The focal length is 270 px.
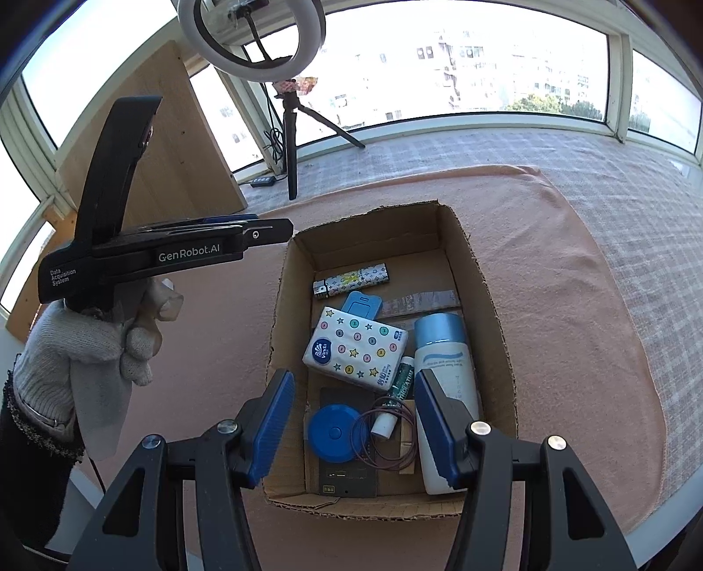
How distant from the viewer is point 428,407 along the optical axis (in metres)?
0.09

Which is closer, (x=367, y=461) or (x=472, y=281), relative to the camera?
(x=367, y=461)

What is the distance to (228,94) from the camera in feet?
1.24

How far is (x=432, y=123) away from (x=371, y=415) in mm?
563

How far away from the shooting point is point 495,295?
0.25 meters

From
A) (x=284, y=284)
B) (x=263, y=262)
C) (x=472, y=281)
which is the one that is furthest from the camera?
(x=263, y=262)

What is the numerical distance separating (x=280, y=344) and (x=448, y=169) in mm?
371

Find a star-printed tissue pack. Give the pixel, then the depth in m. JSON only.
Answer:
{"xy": [356, 346], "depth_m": 0.216}

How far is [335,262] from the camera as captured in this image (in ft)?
1.02

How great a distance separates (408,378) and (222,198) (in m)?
0.49

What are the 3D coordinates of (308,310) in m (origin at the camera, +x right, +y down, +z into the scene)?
(-0.047, 0.006, 0.288)

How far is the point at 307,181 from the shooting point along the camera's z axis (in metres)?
0.47

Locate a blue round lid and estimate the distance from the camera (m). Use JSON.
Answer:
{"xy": [333, 432], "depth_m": 0.199}

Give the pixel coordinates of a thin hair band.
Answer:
(387, 439)

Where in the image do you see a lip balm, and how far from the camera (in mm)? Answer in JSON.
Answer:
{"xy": [397, 395], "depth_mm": 202}

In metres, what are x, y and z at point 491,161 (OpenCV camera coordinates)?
(0.237, -0.245, 0.372)

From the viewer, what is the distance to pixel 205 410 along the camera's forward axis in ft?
0.88

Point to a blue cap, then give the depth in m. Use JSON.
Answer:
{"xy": [439, 329], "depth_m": 0.212}

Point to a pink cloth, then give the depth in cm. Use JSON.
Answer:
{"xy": [571, 286], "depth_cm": 22.0}

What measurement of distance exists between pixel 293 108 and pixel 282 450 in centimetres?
49.2

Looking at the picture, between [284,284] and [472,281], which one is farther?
[284,284]

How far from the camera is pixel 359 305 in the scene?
27.0 cm

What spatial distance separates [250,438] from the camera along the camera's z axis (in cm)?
7.2
